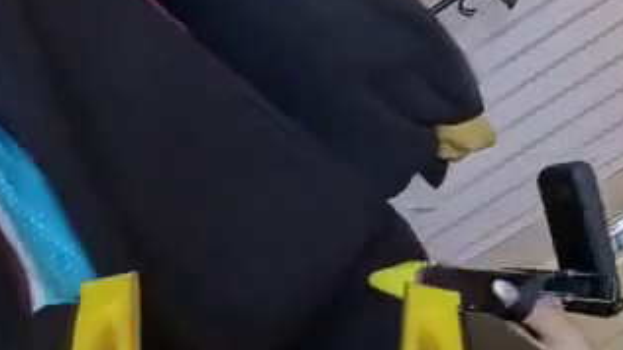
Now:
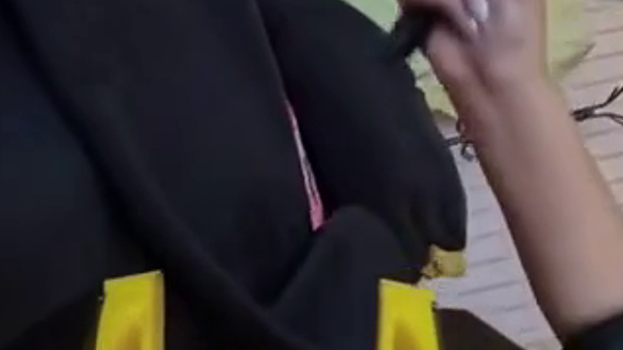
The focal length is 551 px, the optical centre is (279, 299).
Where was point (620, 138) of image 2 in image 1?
out of view
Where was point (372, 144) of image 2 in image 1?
[305, 30]
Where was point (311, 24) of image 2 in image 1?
out of view
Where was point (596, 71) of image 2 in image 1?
out of view
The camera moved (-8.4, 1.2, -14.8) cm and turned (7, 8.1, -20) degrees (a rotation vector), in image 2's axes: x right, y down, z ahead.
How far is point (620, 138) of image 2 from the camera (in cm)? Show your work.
In image 1: out of view, so can't triangulate
Depth ≈ 233.4 cm
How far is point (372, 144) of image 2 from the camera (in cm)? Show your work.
In image 1: (305, 30)
Lens distortion: too large to triangulate
Depth ≈ 64.4 cm
